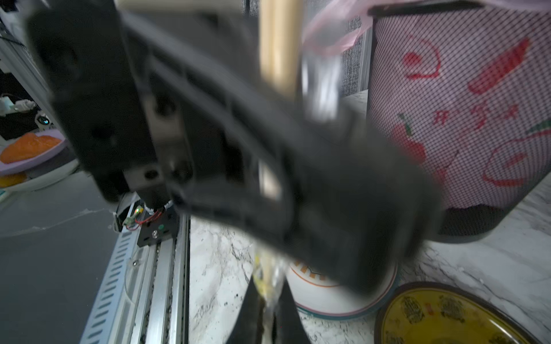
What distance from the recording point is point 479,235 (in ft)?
0.881

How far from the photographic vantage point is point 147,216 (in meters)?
0.398

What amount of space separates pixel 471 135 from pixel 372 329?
0.217 meters

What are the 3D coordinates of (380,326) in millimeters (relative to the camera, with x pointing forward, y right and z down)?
(204, 119, 158)

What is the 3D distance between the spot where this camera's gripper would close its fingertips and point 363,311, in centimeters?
18.2

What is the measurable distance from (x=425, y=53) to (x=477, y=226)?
0.234 m

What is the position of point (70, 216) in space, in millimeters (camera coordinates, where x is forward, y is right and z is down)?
(456, -471, 111)

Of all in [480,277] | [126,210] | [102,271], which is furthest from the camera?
[126,210]

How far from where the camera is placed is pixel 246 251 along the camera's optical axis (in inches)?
12.45

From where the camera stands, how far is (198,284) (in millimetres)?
288

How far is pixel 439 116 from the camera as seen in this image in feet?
0.636

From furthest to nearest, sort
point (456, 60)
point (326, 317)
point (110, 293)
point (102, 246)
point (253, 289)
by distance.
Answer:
point (102, 246), point (110, 293), point (326, 317), point (456, 60), point (253, 289)

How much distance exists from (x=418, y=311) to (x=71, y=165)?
2.922 feet

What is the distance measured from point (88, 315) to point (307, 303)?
314 mm

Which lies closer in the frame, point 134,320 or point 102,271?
point 134,320

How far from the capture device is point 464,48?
0.518 feet

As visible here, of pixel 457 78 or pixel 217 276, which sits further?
pixel 217 276

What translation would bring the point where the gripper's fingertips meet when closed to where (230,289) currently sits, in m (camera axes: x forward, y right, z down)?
(0.179, -0.056, 0.112)

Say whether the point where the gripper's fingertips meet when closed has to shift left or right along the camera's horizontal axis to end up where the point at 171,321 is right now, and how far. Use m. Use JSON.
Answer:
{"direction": "left", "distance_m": 0.130}

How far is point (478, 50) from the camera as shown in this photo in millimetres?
154

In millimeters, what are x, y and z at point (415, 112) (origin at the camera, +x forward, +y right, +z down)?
(207, 159, -55)

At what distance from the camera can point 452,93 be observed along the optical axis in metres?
0.178

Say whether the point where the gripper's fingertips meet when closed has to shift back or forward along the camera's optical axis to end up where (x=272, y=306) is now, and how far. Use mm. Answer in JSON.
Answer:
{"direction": "back", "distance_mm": 21}

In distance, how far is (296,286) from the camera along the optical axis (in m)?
0.252

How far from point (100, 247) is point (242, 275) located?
0.973ft

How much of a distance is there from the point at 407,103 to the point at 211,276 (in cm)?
33.6
